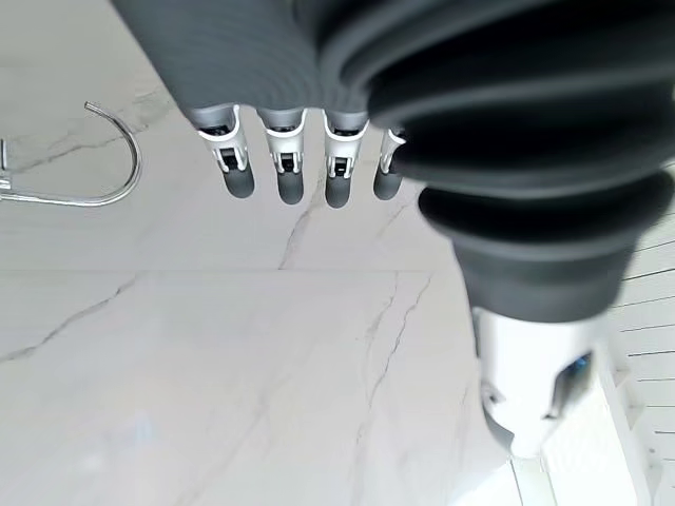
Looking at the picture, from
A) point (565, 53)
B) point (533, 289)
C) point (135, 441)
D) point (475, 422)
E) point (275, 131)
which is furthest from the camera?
point (475, 422)

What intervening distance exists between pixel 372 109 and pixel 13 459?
2.717 feet

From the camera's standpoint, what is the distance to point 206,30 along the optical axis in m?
0.064

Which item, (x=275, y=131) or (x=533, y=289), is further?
(x=275, y=131)

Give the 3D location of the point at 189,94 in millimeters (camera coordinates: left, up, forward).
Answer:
(42, 48, 89)

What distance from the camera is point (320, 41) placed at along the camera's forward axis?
0.061 metres

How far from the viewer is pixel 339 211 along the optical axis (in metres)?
1.156

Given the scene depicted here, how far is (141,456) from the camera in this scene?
0.656m

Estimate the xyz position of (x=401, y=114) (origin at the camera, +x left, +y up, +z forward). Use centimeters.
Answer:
(-1.1, 3.1, 6.4)

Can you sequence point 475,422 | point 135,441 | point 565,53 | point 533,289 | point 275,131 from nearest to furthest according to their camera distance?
point 565,53 → point 533,289 → point 275,131 → point 135,441 → point 475,422

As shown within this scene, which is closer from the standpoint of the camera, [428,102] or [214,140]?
[428,102]

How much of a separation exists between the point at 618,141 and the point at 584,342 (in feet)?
0.158

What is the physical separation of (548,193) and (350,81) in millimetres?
45

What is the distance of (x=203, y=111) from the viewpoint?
102 mm

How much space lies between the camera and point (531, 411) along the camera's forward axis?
0.340 ft

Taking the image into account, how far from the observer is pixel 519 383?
92 mm

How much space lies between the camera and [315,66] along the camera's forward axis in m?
0.067

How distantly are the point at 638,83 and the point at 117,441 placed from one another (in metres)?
0.848

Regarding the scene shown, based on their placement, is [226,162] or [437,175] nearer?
[437,175]

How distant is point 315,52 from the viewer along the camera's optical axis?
6.3 centimetres

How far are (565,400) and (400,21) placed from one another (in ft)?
0.347

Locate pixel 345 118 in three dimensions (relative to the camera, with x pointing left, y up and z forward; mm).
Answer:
(-1, 51, 109)

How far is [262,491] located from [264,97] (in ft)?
2.885
